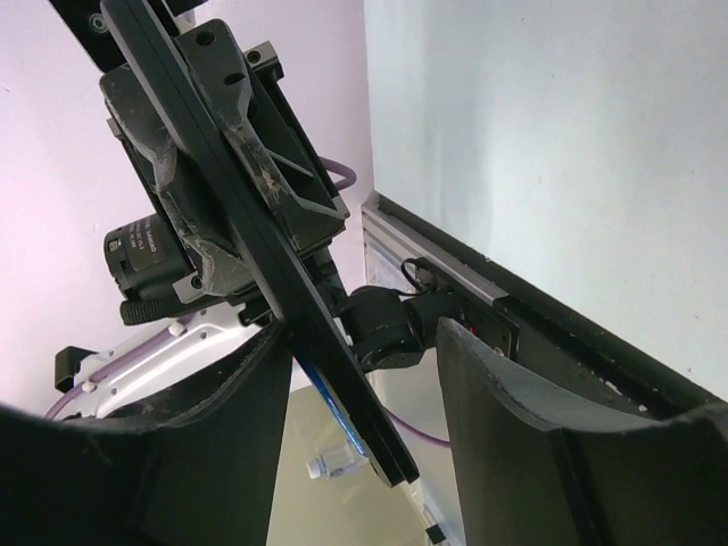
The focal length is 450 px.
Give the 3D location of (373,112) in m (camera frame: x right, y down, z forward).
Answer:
(0.007, -0.240, 0.650)

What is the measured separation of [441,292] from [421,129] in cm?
19.6

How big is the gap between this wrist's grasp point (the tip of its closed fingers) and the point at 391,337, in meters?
0.318

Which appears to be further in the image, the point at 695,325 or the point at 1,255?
the point at 1,255

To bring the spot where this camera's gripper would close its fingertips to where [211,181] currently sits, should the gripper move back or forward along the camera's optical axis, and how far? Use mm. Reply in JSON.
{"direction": "back", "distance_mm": 31}

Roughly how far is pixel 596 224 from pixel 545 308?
0.108m

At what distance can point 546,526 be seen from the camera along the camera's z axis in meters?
0.066

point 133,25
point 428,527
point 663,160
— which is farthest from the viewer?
point 428,527

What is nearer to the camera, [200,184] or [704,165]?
[200,184]

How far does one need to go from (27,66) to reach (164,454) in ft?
2.154

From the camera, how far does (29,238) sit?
59.2 cm

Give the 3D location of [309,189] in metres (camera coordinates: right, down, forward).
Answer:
(-0.024, -0.035, 0.181)

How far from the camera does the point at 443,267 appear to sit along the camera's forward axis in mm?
544

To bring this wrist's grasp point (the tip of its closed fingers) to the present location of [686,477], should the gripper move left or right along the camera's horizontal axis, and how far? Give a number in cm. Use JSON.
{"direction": "right", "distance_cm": 2.9}

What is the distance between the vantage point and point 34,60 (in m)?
0.521

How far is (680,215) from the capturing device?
0.264m

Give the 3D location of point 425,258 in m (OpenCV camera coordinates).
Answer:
(0.073, -0.022, 0.574)

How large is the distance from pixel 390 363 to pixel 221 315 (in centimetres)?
21.8

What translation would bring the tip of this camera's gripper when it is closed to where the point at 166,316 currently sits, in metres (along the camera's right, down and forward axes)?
(-0.117, 0.007, 0.109)

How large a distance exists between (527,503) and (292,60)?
0.663 m

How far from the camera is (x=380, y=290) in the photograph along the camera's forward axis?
0.498 m

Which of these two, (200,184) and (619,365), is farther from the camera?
(619,365)

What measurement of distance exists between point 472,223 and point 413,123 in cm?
15.8

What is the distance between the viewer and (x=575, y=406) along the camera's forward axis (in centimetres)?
7.6

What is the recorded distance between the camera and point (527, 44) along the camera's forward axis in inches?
13.47

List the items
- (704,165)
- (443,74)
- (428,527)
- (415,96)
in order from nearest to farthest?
(704,165), (443,74), (415,96), (428,527)

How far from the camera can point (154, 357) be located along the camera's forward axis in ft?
1.073
